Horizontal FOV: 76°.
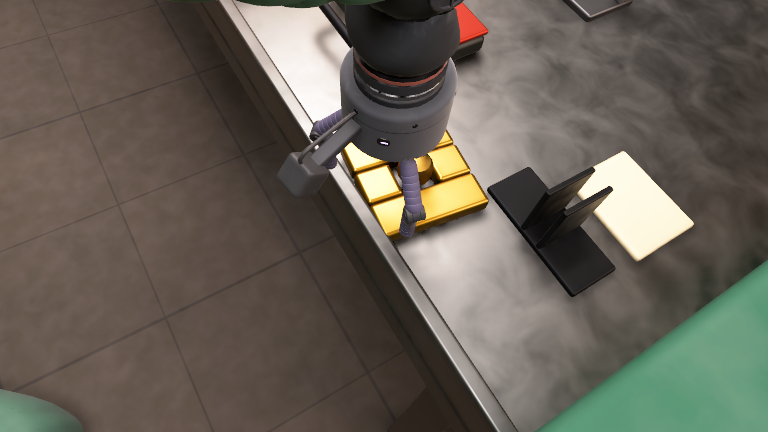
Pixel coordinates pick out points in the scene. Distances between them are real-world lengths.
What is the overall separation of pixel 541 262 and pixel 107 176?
1289 millimetres

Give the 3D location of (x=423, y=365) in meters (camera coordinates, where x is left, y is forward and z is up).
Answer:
(-0.041, 0.511, -0.154)

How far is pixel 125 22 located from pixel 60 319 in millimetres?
1025

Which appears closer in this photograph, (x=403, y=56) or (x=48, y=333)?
(x=403, y=56)

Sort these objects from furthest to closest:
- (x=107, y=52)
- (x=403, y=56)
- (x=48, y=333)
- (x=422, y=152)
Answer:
(x=107, y=52) → (x=48, y=333) → (x=422, y=152) → (x=403, y=56)

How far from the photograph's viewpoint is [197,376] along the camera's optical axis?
1.149 metres

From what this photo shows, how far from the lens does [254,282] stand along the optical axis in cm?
127.2

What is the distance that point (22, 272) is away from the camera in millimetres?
1228

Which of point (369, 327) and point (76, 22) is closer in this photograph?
point (369, 327)

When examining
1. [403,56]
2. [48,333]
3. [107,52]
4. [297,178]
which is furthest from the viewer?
[107,52]

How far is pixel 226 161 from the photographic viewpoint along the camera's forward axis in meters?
1.441

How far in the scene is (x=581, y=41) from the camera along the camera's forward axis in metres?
0.664

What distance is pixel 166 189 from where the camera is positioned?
54.24 inches

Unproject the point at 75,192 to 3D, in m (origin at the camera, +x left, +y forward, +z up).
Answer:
(0.837, 1.347, 0.064)

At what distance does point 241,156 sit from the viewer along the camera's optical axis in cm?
145.4

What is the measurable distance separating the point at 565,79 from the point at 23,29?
176.5 cm

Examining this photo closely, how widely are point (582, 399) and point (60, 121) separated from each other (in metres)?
1.628

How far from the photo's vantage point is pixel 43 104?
1.477m

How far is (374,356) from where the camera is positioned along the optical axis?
3.969 ft

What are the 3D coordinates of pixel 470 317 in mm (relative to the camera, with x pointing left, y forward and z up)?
(-81, 462, -94)

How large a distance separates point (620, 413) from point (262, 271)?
1.116 metres

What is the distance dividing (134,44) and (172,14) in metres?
0.179

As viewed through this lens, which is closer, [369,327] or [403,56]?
[403,56]
